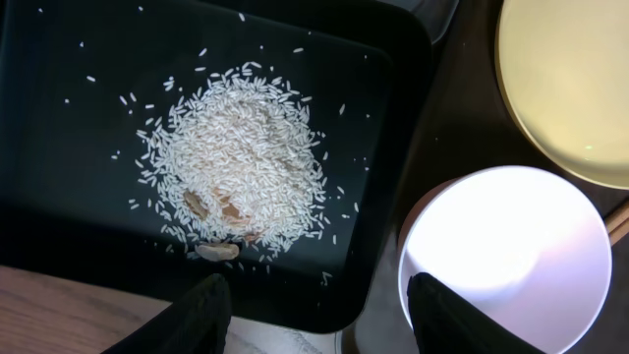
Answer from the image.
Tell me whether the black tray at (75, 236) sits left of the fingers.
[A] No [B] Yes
B
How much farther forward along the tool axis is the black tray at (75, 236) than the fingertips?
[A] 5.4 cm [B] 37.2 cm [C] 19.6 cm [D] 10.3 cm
D
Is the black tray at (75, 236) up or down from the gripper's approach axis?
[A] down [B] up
A
